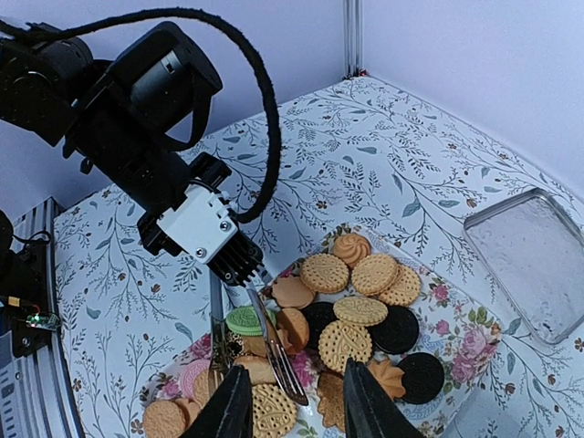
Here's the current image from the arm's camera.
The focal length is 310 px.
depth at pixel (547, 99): 35.0 cm
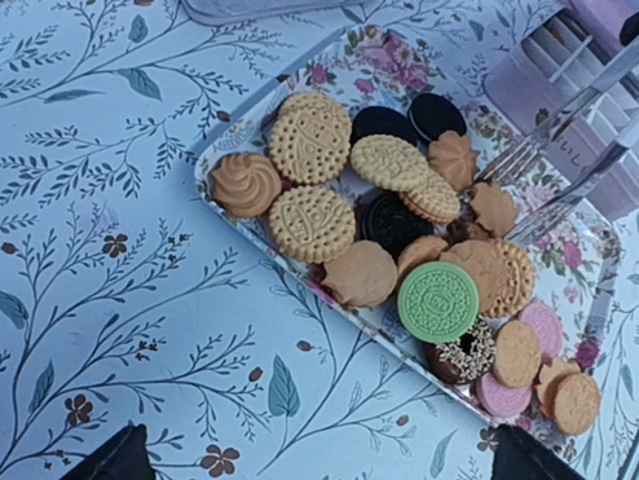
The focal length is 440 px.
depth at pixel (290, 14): 32.5 cm
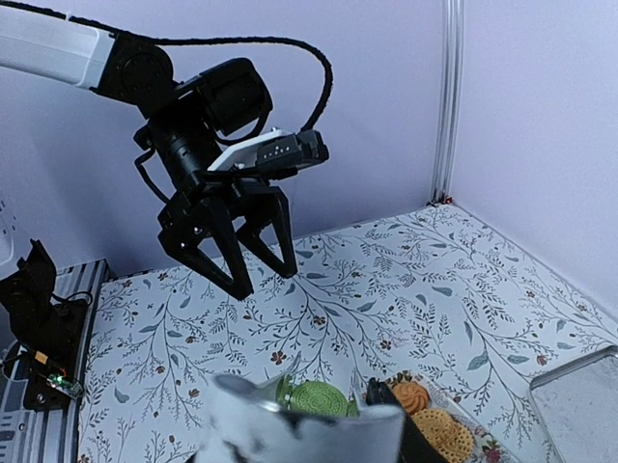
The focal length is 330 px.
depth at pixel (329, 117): 56.8 cm
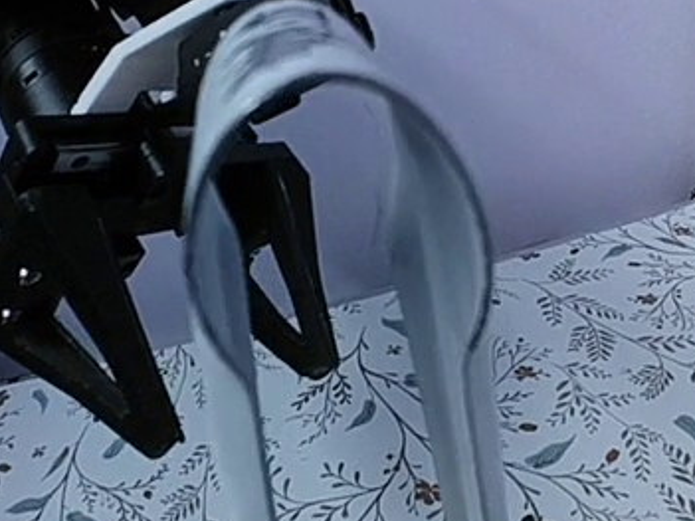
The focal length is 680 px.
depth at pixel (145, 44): 18.4 cm
